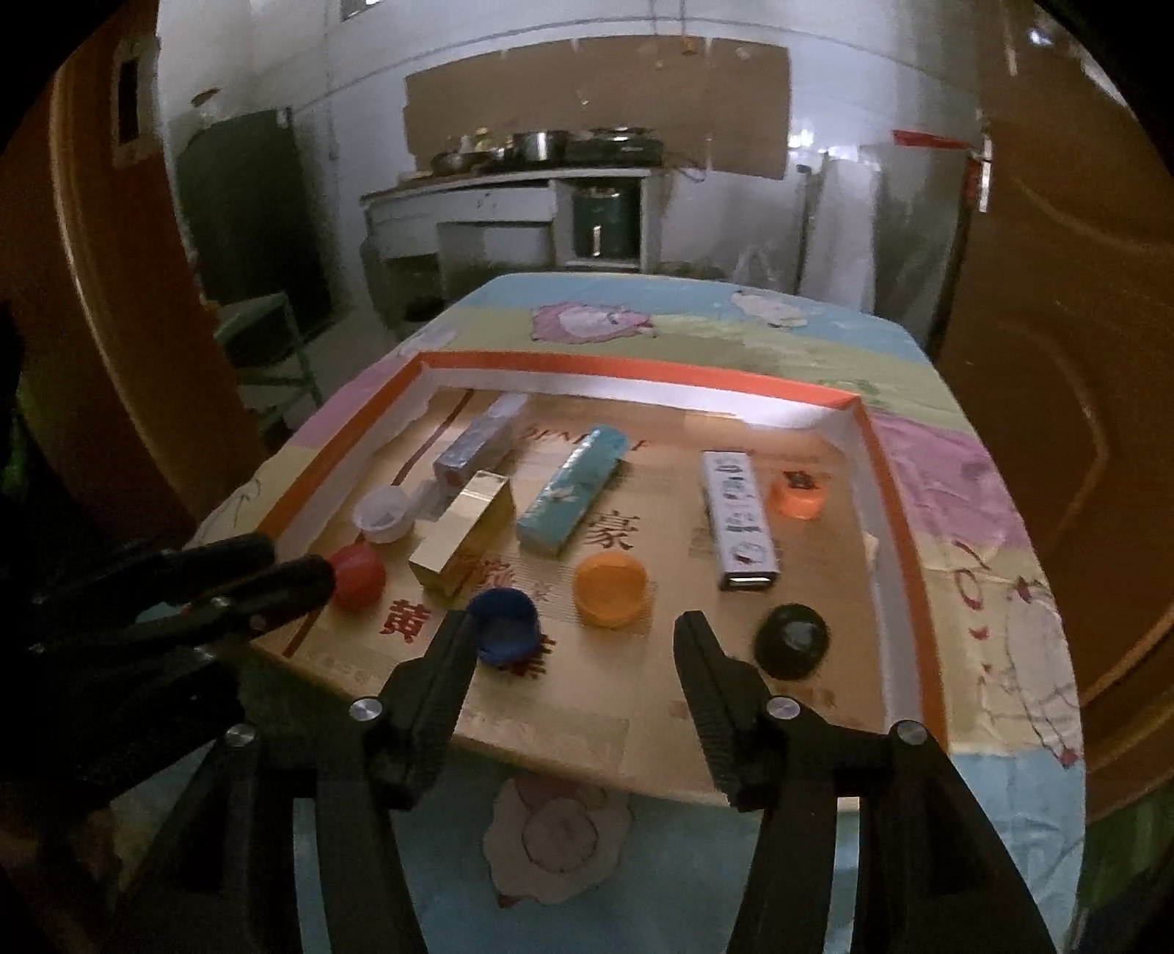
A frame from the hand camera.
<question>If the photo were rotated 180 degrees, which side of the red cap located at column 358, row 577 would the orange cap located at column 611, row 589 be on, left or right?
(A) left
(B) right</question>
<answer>A</answer>
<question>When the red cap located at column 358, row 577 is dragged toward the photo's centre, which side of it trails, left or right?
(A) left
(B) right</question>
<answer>A</answer>
